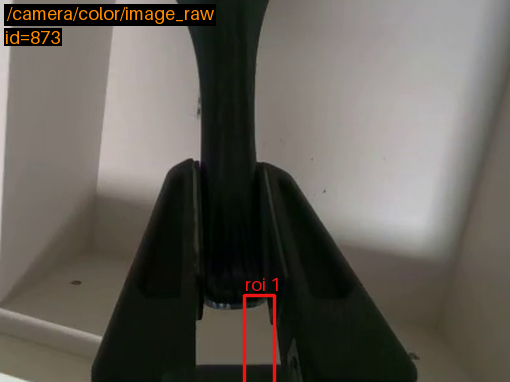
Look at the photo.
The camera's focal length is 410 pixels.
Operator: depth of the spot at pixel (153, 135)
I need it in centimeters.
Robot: ~37.7 centimetres
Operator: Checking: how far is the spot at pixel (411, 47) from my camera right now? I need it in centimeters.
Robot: ~35.4 centimetres
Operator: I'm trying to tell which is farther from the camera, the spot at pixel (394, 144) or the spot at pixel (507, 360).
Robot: The spot at pixel (394, 144)
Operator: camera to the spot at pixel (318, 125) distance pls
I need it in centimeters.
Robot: ~37.1 centimetres
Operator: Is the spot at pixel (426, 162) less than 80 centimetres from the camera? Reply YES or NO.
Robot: YES
